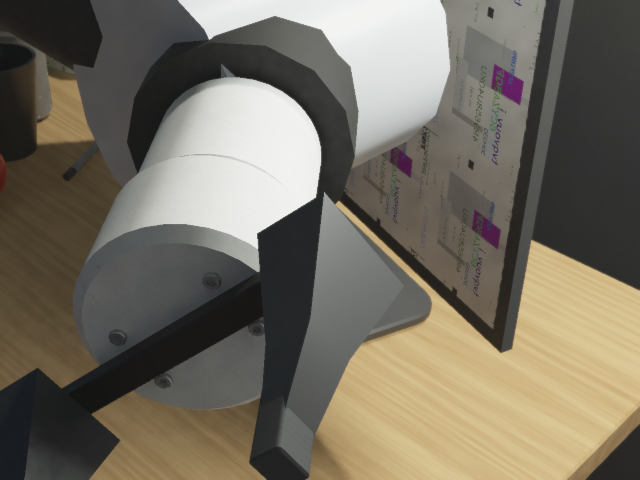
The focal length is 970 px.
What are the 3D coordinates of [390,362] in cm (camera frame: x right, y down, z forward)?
(5.2, 9.0, 71.5)

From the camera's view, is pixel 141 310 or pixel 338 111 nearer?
pixel 141 310

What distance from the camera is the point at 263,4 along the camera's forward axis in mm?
347

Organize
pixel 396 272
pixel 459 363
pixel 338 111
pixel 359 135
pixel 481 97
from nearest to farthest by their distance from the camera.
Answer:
pixel 338 111 < pixel 359 135 < pixel 481 97 < pixel 459 363 < pixel 396 272

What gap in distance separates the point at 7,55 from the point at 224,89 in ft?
2.290

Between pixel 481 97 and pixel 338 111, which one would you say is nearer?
pixel 338 111

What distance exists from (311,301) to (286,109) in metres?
0.126

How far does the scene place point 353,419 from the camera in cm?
66.4

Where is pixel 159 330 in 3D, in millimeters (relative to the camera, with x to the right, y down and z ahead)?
(-43, 24, 262)

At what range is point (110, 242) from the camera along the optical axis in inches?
9.91

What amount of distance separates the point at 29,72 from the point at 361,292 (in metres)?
0.760

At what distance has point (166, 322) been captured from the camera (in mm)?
261

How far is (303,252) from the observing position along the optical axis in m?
0.221

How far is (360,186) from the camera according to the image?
0.637 meters

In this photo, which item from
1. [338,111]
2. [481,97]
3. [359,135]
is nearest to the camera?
[338,111]

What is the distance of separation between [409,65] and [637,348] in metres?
0.429

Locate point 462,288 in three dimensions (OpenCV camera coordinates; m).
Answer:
(0.082, 0.028, 0.558)

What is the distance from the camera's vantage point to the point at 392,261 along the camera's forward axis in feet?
2.644

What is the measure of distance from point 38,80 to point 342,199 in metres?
0.466

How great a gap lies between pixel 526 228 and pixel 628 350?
0.284 m

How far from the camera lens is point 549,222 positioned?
118.6 cm

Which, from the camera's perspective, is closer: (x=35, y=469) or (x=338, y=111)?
(x=35, y=469)

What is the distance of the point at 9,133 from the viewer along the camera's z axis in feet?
3.046
